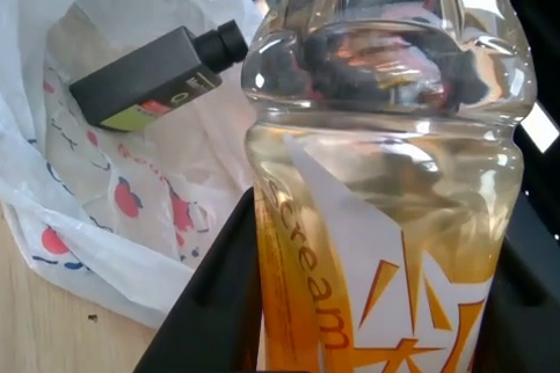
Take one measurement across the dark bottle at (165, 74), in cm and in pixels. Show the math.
True size ≈ 14.3 cm
Edges: (85, 117), (242, 34)
Apparent size = √((242 - 85)² + (117 - 34)²) = 178 px
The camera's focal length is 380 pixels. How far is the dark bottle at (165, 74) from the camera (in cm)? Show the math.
Depth = focal length · true size / apparent size = 380 · 14.3 / 178 = 30.5 cm
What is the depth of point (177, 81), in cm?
30.5
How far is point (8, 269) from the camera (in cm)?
17.8
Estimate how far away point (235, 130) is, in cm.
42.2
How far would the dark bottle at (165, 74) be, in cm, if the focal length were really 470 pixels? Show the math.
Depth = focal length · true size / apparent size = 470 · 14.3 / 178 = 37.8 cm
